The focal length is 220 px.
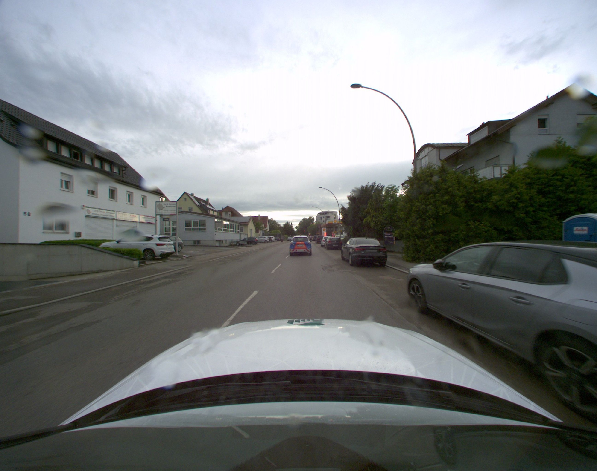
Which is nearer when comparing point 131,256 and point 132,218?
point 131,256

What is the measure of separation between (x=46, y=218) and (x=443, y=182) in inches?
1032

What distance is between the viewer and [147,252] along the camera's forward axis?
1386 cm

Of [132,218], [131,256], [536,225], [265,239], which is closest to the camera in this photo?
[536,225]

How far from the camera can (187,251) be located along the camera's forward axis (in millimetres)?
21135

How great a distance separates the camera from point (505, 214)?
1029 centimetres

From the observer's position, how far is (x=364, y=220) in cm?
2189

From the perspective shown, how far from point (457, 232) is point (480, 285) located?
29.5ft

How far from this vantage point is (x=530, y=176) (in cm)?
1112

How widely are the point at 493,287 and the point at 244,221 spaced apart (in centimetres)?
5318

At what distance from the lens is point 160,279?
8.60 meters

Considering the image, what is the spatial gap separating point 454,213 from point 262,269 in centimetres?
955

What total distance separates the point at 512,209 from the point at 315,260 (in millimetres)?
9700

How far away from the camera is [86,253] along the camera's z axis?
37.6ft

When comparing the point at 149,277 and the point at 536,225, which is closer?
the point at 149,277

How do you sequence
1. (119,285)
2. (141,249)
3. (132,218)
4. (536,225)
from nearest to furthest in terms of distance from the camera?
(119,285) → (536,225) → (141,249) → (132,218)

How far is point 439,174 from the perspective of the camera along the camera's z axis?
11.0 metres

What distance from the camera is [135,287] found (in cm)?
729

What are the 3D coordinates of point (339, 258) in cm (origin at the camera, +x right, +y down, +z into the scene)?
(234, 155, 1415)

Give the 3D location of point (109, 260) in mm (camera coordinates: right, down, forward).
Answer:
(-9893, 1324, 11427)

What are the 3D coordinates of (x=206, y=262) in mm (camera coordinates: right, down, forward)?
(-6212, 1808, 14495)

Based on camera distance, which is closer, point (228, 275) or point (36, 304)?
point (36, 304)

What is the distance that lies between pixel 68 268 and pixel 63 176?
431 inches
